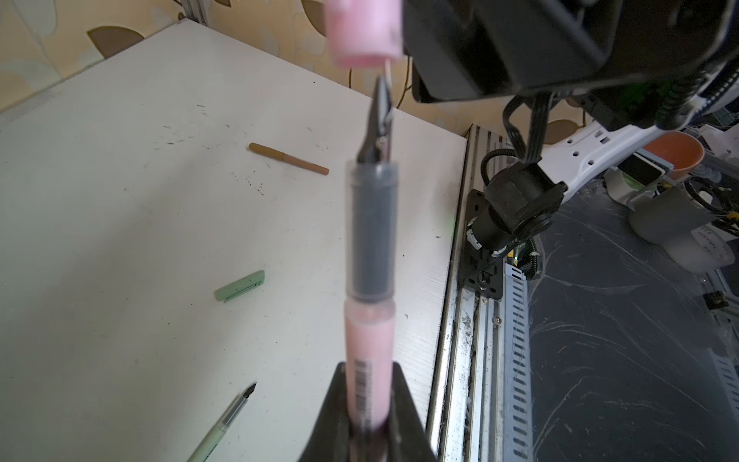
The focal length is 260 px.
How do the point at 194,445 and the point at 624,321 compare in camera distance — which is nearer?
the point at 194,445

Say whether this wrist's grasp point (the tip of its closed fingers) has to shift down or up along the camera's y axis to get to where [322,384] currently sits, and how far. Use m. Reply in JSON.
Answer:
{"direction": "down", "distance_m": 0.116}

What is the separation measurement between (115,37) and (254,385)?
67.3 centimetres

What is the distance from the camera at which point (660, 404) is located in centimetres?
37.0

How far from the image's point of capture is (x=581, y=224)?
1.728 ft

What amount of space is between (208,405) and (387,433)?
0.936 ft

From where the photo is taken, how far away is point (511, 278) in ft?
1.387

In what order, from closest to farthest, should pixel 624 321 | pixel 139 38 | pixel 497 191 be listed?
pixel 497 191 → pixel 624 321 → pixel 139 38

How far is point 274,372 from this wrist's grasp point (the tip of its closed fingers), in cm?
24.7

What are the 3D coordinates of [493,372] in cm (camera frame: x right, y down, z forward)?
(16.6, 17.9, 34.4)

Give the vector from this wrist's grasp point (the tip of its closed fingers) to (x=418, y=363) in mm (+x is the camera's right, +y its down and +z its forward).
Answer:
(65, 110, 237)

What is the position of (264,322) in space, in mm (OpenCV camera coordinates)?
(-128, 107, 316)

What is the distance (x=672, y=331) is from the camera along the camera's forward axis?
0.441 meters

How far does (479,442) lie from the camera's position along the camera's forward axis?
0.300m

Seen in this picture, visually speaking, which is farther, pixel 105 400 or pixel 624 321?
pixel 624 321

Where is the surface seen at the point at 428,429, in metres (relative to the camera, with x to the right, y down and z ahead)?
(0.068, 0.215, 0.298)

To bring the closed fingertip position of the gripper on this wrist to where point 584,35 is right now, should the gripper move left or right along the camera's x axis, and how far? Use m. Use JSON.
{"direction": "right", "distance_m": 0.051}

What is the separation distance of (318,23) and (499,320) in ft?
2.205

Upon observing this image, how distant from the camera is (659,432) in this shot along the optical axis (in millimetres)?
349

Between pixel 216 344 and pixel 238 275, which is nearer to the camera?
pixel 216 344

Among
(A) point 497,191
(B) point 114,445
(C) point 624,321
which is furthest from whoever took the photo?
(C) point 624,321

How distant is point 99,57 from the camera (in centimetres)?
49.1

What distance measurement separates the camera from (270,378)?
28.9cm

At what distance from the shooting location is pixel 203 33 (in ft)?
1.908

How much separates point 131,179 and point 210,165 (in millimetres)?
102

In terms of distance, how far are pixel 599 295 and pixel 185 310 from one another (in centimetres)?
63.1

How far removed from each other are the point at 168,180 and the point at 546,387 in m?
0.603
